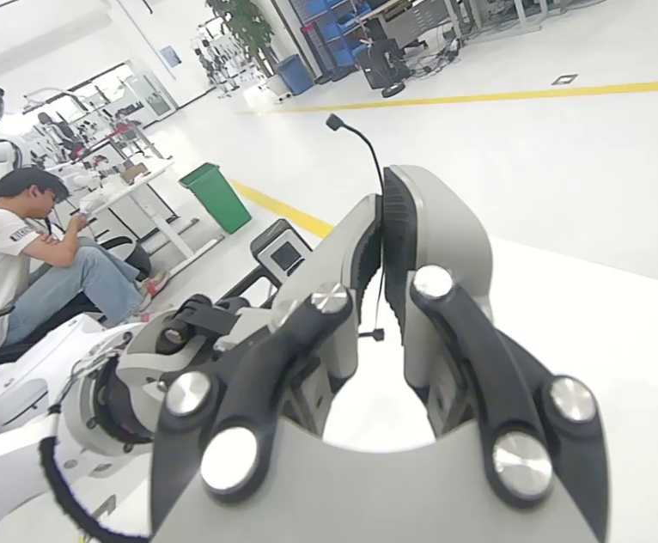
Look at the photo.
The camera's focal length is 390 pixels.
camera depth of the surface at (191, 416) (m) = 0.07
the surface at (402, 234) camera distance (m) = 0.11
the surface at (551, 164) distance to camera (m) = 1.58
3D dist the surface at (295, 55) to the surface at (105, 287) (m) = 4.02
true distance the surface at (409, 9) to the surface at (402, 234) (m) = 4.40
